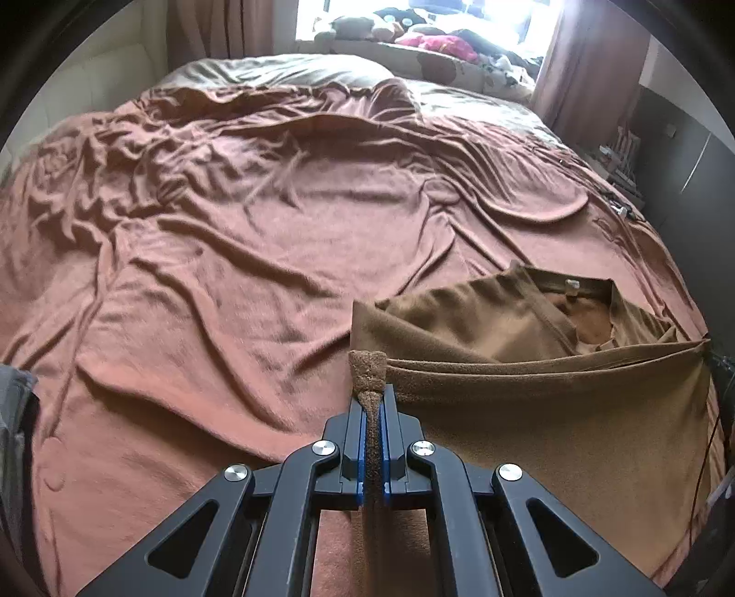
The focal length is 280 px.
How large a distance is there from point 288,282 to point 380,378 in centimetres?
14.6

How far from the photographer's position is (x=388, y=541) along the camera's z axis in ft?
0.336

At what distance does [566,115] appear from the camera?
89.7 cm

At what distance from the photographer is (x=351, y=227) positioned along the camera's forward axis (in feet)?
0.960

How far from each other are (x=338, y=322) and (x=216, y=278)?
0.123 m

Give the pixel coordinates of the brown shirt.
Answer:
(542, 413)

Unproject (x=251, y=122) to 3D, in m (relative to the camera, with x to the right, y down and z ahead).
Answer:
(-0.224, -0.372, 0.406)

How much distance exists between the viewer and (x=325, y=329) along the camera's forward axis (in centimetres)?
21.2

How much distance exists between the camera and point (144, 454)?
130 mm

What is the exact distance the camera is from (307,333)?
8.20 inches

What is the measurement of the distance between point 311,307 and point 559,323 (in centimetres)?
23.5

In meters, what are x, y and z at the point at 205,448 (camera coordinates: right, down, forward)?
(-0.105, 0.083, 0.145)

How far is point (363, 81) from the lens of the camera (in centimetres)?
52.7

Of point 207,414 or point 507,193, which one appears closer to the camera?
point 207,414

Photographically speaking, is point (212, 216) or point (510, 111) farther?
point (510, 111)

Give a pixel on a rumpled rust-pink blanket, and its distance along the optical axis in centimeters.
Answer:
(253, 276), 23.4 centimeters

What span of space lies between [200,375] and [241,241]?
0.145 metres

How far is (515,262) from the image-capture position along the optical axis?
264 millimetres

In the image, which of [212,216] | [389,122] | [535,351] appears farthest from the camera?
[389,122]
